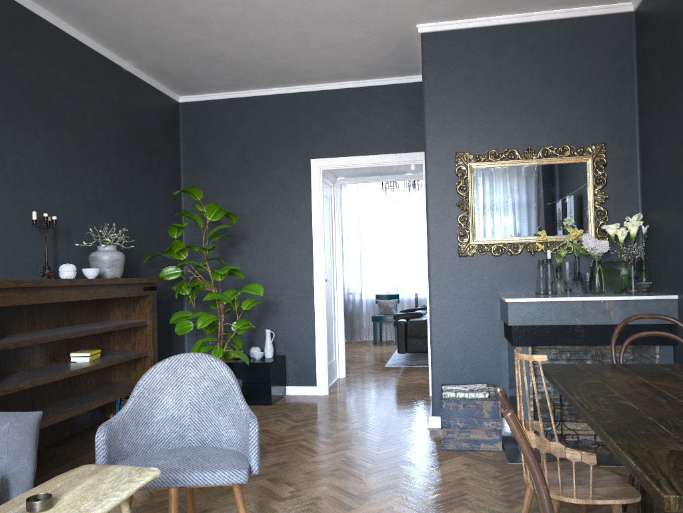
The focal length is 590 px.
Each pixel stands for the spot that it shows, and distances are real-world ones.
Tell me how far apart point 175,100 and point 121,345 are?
2.64 meters

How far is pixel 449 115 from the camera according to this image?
4.40 m

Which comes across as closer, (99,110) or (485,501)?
(485,501)

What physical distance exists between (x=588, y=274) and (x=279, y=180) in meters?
3.05

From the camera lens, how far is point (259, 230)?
586 centimetres

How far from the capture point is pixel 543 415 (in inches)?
166

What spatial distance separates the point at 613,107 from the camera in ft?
13.8

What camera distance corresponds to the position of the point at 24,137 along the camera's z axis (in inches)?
150

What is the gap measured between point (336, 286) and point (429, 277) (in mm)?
2284

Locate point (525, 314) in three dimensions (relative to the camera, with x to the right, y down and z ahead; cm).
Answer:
(115, 31, 371)

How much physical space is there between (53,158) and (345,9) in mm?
2270

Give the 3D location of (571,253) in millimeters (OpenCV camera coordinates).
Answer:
(1651, -89, 4236)

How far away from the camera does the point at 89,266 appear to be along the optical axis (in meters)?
4.45

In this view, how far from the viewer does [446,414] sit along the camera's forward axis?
3.81m

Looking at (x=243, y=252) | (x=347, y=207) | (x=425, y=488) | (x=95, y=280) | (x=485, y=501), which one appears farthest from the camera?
(x=347, y=207)

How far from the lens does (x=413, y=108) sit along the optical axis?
5.59 meters

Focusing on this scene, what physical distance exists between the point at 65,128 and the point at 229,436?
279cm

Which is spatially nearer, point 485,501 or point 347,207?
point 485,501

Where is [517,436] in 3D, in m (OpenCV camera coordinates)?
(0.43, 0.41, 1.44)

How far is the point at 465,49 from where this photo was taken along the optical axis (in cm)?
439

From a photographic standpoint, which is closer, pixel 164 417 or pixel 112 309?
pixel 164 417

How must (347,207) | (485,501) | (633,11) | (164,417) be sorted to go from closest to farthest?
(164,417)
(485,501)
(633,11)
(347,207)

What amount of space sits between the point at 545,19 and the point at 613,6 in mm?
459
